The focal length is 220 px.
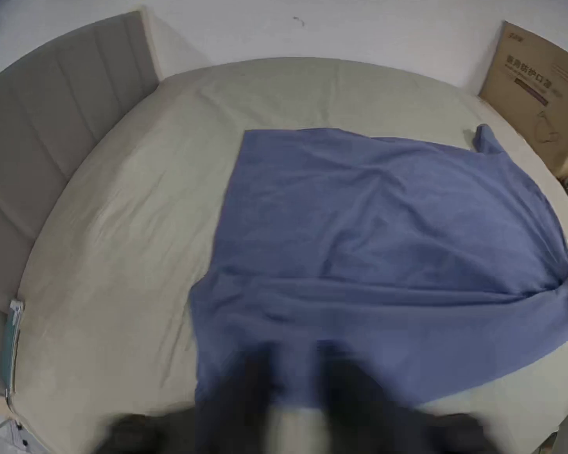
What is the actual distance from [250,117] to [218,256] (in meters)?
0.292

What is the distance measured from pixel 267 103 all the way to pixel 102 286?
1.435ft

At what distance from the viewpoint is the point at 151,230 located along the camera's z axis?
0.246 metres

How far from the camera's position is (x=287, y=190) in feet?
0.878

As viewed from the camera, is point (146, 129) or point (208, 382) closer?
point (208, 382)

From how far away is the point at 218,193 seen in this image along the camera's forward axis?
273 millimetres

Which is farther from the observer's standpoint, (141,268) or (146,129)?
(146,129)

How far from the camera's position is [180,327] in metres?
0.178

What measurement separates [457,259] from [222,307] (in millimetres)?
253

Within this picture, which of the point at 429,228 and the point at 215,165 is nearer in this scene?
the point at 429,228

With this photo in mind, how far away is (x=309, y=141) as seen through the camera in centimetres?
33.2

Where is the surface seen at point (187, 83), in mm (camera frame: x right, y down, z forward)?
(-326, -488, 612)

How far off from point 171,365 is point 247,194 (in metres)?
0.202

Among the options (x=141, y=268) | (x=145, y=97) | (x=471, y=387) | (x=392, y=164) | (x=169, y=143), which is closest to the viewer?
(x=471, y=387)

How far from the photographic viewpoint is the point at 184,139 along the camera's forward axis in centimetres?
36.4

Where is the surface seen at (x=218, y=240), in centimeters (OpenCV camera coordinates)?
(-7.0, 1.3, 23.1)

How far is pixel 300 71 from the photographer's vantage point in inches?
23.04

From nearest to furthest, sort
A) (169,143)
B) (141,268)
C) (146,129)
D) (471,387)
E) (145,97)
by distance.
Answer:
1. (471,387)
2. (141,268)
3. (169,143)
4. (146,129)
5. (145,97)

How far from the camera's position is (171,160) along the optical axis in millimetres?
327

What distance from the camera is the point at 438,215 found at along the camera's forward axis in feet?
0.793

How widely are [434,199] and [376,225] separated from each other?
4.47 inches

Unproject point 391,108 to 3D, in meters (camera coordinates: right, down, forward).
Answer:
(0.238, -0.279, 0.427)

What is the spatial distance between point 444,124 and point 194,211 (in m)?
0.559
